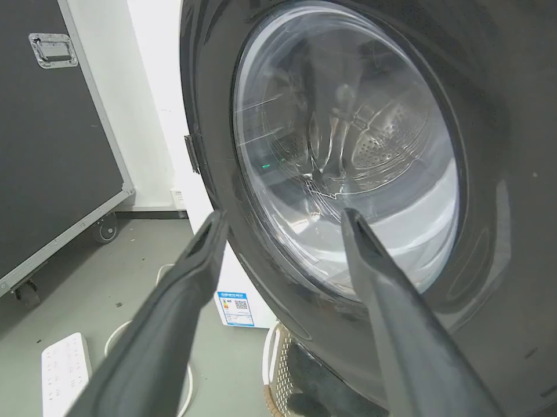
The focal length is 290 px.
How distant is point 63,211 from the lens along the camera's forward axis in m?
0.950

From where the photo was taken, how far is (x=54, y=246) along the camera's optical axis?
91.9 cm

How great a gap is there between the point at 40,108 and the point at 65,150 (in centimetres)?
14.7

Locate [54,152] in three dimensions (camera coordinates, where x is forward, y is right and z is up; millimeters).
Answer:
(906, -713, 178)

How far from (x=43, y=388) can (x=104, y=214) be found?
637 mm

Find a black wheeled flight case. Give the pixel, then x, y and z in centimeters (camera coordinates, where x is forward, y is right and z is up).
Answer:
[10,132], at (77.6, -73.9, 20.9)

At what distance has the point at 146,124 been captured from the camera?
3.552 feet

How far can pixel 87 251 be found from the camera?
1162 mm

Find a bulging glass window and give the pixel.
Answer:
(341,144)

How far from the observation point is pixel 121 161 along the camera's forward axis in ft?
3.846

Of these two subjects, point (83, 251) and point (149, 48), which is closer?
point (149, 48)

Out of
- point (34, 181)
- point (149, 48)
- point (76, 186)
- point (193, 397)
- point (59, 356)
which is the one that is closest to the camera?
point (149, 48)

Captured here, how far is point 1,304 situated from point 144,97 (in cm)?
83.9

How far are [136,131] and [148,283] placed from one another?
584mm

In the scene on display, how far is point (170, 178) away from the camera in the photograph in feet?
3.863

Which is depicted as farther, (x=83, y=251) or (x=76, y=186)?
(x=83, y=251)

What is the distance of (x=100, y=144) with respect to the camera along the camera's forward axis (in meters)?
1.071

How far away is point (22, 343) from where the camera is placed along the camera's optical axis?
0.782 metres

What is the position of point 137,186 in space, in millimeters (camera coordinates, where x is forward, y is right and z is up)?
(1242, -610, 93)
